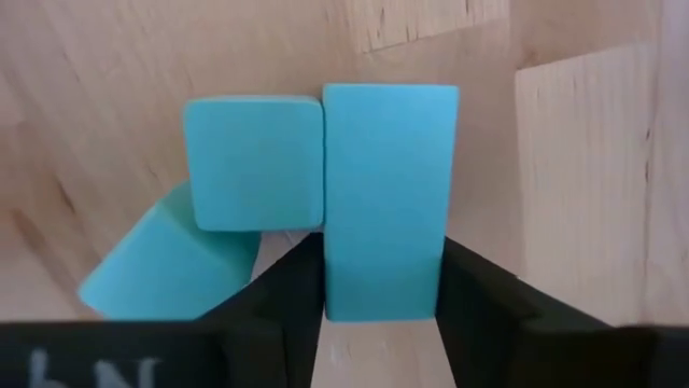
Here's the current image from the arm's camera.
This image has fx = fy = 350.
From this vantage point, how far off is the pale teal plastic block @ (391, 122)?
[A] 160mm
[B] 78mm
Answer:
B
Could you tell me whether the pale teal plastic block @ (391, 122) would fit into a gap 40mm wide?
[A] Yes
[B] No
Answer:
A
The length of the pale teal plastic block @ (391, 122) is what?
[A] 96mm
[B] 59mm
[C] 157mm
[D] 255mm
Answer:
B
